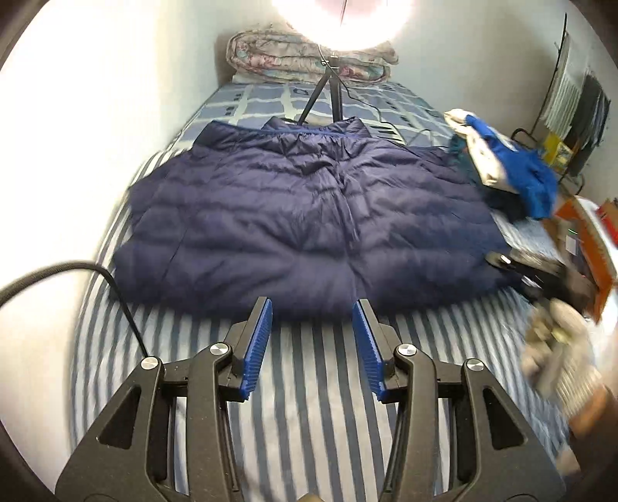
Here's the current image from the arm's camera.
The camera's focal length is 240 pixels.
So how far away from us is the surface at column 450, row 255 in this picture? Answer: Around 25.3 cm.
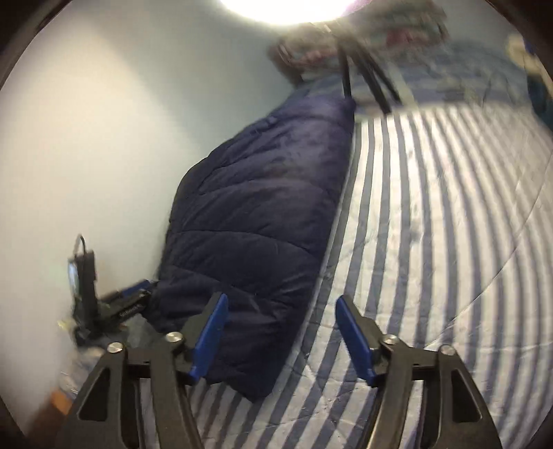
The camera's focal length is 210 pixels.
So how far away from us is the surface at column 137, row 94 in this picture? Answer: Around 34.8 cm.
